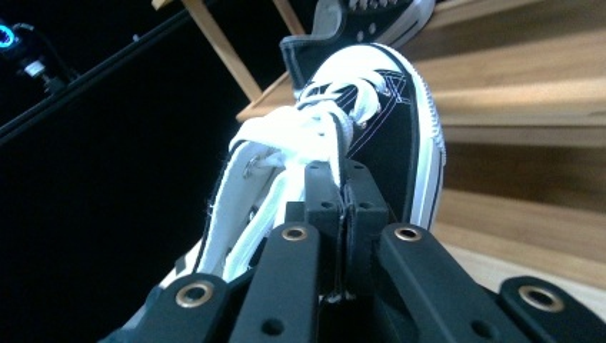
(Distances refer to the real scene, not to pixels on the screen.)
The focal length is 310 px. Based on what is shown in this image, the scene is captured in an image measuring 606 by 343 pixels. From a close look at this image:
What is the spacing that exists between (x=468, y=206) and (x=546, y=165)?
101 mm

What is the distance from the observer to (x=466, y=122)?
225 millimetres

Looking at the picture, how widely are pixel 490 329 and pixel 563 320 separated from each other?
0.045 ft

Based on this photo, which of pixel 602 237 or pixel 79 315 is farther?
pixel 79 315

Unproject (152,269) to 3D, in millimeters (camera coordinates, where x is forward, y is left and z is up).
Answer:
(1121, 545, -357)

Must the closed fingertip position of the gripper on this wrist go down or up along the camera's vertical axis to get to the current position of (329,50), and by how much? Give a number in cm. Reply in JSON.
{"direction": "up", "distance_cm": 12.7}

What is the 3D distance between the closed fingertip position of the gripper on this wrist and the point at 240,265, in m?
0.043

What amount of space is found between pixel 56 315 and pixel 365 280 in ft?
4.078

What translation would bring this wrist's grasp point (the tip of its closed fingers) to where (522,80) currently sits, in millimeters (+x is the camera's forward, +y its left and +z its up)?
(99, -142, 68)

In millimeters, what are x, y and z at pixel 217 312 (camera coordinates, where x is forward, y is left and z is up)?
(53, 14, -24)

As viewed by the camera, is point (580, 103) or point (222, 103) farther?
point (222, 103)

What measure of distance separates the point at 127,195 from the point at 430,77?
3.501 feet

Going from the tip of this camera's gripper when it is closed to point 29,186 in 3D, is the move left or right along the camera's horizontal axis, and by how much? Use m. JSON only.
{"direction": "left", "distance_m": 0.798}

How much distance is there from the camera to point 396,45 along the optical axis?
0.370 metres

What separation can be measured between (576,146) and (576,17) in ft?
0.627

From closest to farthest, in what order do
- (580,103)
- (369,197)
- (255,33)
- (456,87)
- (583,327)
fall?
(583,327) < (369,197) < (580,103) < (456,87) < (255,33)

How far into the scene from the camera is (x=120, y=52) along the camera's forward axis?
103.8cm

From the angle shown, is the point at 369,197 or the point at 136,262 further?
the point at 136,262

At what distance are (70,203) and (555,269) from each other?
1.164 meters

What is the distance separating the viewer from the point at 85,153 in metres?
0.973

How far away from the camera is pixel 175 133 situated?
1.159 meters

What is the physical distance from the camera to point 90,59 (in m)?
0.997

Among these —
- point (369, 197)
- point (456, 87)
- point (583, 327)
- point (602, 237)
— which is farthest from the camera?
point (602, 237)

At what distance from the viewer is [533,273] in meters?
0.291

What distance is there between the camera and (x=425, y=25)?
380 mm

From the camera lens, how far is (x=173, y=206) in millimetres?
1163

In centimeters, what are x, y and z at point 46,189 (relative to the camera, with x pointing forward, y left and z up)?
(91.5, 76.1, -5.4)
